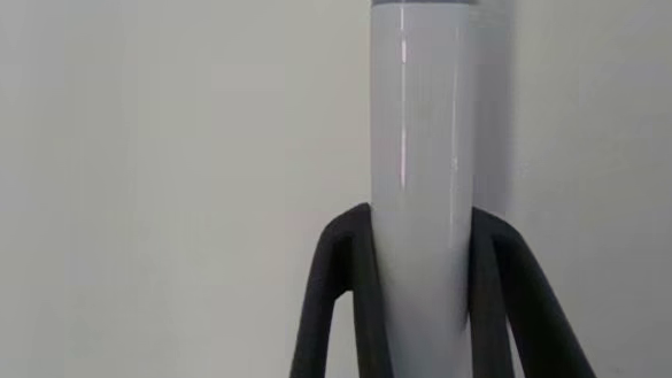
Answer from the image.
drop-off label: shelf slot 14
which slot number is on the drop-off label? slot 14
Of the two, the white barrel at [422, 189] and pixel [538, 224], which one is farther back? Use a full sentence. Of the pair the white barrel at [422, 189] and pixel [538, 224], the one farther out is pixel [538, 224].
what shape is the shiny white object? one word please cylinder
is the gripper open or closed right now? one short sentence it's closed around the white object.
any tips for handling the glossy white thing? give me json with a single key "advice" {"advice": "hold it firmly but don't squeeze too hard, since the smooth surface could slip"}
Is the gap between the camera and pixel [295, 315] smaller than 80 millimeters? no
What is the depth value of pixel [379, 252] in mm? Use a full sentence. Measured from the camera, pixel [379, 252] is 125 millimeters away.
